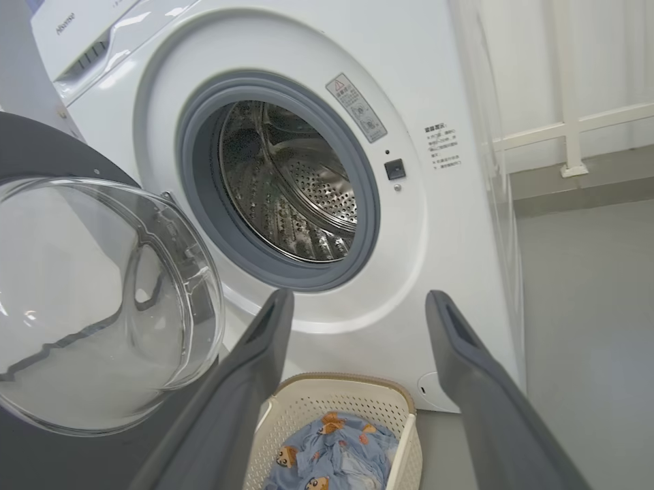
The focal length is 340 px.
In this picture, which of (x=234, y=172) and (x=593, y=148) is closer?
(x=234, y=172)

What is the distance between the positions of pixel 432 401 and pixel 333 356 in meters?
0.184

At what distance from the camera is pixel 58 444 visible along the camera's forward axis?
28.9 centimetres

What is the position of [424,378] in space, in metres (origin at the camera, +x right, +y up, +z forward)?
(0.156, -0.214, 0.529)

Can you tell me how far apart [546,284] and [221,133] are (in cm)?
75.8

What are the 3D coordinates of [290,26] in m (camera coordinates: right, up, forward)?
(-0.037, 0.224, 0.344)

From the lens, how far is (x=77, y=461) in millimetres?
297

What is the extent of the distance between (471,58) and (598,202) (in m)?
0.887

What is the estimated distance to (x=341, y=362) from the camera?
60.0 cm

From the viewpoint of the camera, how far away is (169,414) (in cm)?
37.1

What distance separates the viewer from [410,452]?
43.4cm

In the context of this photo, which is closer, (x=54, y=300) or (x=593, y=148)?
(x=54, y=300)

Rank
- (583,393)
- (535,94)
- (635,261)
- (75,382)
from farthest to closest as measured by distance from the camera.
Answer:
(535,94), (635,261), (583,393), (75,382)

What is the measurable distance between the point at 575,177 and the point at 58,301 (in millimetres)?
1222

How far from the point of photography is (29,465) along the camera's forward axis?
0.883 ft

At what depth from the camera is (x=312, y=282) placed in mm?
547

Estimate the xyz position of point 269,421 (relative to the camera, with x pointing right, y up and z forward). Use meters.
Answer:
(-0.099, -0.305, 0.587)

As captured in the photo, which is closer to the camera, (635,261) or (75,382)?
(75,382)

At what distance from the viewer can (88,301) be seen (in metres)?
0.337

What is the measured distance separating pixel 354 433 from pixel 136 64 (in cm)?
63.0

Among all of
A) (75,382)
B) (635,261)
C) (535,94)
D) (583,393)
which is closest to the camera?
(75,382)

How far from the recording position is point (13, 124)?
34.3 centimetres

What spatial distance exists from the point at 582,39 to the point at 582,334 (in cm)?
80.1
